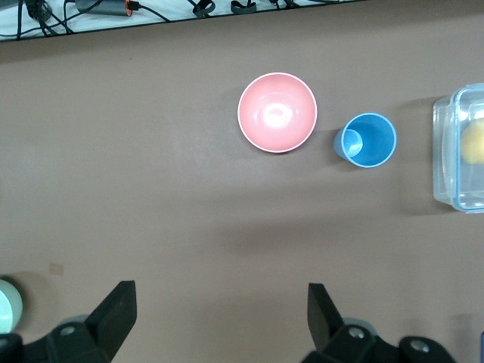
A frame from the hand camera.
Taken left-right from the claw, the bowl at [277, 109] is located 7.8 centimeters right.
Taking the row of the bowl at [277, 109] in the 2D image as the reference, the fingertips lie below it.
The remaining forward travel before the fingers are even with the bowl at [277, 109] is 39.8 centimeters.
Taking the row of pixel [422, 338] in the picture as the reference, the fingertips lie above it.
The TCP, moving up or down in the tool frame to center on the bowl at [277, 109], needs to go 15.1 centimeters up.
